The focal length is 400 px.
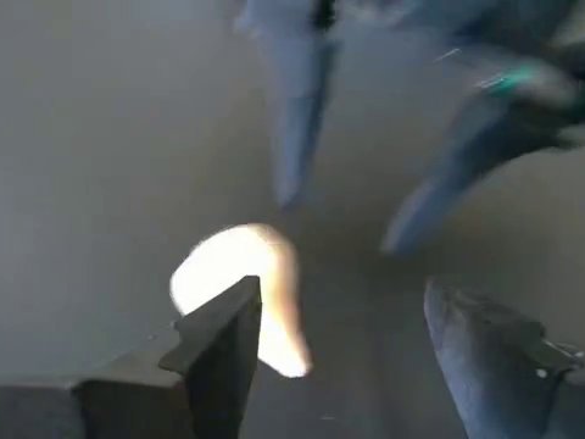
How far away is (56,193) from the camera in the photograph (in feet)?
0.71

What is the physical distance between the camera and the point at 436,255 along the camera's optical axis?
0.17 meters

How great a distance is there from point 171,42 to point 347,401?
0.886ft

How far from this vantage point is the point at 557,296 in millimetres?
155

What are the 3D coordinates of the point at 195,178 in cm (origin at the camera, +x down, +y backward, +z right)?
(-2.1, -21.1, -5.1)

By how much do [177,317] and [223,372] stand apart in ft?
0.34

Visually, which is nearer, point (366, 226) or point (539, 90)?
point (539, 90)

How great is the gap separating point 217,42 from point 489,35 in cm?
22.0

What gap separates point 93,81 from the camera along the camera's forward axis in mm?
276

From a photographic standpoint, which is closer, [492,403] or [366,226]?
[492,403]

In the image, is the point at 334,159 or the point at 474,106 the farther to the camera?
the point at 334,159

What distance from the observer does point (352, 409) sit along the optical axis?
143mm

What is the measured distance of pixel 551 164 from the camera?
192 mm

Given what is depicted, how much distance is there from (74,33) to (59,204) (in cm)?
18.2

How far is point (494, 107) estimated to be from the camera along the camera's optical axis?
11.1 centimetres

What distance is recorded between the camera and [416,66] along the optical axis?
26.7 cm

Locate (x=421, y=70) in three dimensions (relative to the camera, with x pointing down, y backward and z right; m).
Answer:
(-0.101, -0.264, 0.087)
